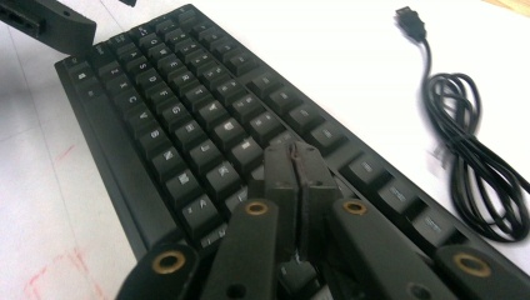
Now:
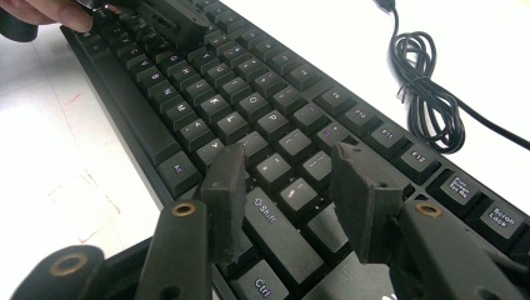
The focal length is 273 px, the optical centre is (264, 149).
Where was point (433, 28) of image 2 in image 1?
[471, 64]
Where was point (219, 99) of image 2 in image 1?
[228, 168]
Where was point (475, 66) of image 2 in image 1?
[527, 116]
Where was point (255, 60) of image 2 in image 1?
[270, 115]
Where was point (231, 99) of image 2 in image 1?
[243, 168]
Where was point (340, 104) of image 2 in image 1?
[374, 181]
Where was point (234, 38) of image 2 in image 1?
[245, 82]
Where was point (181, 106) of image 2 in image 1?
[184, 177]
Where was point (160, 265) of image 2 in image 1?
on the gripper
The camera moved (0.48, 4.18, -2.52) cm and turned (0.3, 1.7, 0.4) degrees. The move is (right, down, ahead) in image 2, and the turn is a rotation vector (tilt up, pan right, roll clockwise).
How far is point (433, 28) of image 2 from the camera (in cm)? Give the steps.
In image 1: (471, 64)
Lens distortion: small
With the camera's turn undone = (471, 64) rotated by (-0.3, -1.7, -0.4) degrees = (458, 66)
Disparity in y = 66 − 28 = 38 px
Pixels from centre = 66 − 149 = -83 px
Depth = (focal length × move down − pixels from centre × move ahead) / disparity = (273 × 4.18 − (-83) × (-2.52)) / 38 = (1141.14 − 209.16) / 38 = 931.98 / 38 = 24.5 cm
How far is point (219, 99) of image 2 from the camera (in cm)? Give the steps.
In image 1: (228, 168)
Lens distortion: small
With the camera's turn undone = (228, 168) rotated by (-0.3, -1.7, -0.4) degrees = (220, 170)
Disparity in y = 170 − 99 = 71 px
Pixels from centre = 170 − 149 = 21 px
Depth = (focal length × move down − pixels from centre × move ahead) / disparity = (273 × 4.18 − 21 × (-2.52)) / 71 = (1141.14 − (-52.92)) / 71 = 1194.06 / 71 = 16.8 cm
